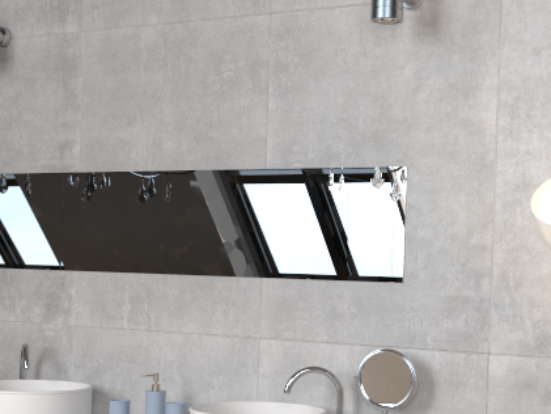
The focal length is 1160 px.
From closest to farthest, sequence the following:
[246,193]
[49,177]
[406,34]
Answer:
[406,34] < [246,193] < [49,177]

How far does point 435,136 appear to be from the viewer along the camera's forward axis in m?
3.72

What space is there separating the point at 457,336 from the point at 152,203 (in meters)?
1.32

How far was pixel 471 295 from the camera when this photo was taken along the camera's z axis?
11.8ft

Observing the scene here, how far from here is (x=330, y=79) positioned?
395 centimetres

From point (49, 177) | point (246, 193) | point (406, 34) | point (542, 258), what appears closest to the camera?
point (542, 258)

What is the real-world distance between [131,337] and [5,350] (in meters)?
0.65

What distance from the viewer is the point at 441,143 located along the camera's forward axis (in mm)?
3702

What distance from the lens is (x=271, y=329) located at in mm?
4017

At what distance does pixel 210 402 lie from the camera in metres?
3.86

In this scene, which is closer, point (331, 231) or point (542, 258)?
point (542, 258)

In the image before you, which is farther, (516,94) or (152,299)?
(152,299)

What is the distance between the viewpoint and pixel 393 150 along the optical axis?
12.5 feet

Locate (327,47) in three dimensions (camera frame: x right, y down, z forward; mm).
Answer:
(180, -535, 3968)

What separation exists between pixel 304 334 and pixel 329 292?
0.17 meters

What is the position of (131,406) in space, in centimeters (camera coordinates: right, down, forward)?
(-53, 74, 434)

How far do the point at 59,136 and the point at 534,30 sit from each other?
197 centimetres

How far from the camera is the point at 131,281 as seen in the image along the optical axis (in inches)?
172

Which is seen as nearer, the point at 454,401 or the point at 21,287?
the point at 454,401

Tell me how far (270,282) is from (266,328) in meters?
0.16

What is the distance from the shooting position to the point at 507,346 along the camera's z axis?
11.6ft

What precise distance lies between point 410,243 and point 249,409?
0.80 metres

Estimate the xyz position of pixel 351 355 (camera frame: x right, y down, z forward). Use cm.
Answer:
(25, 49, 383)
